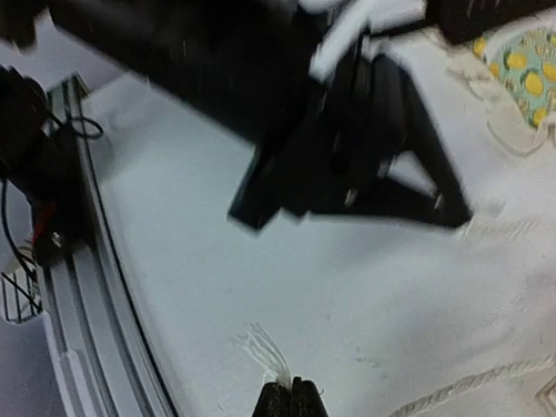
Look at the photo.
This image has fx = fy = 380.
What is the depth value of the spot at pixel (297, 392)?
8.5 centimeters
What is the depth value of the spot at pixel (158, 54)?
12.1 centimeters
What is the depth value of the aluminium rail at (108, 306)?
29.7 centimeters
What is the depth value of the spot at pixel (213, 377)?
26.1 centimeters
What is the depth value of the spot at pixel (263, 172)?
12.3 centimeters
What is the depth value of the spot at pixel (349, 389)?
24.0 centimeters
